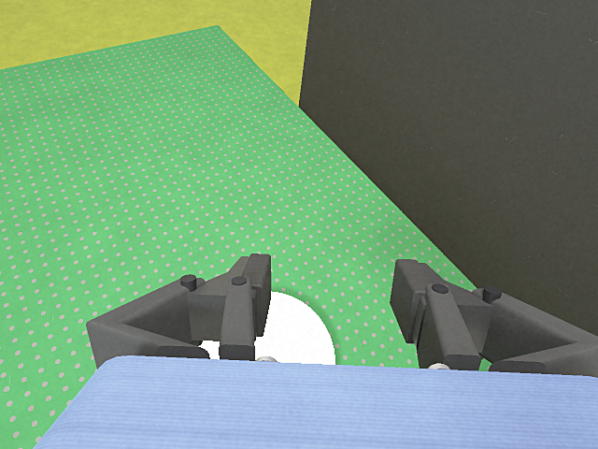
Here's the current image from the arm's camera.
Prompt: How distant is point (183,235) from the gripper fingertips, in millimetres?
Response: about 379mm

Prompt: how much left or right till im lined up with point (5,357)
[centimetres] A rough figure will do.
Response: 34cm left

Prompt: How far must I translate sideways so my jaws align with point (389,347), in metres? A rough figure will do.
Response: 0.09m right

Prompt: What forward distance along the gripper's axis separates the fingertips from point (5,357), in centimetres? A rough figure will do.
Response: about 16cm

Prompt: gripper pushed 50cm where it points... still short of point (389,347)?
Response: no

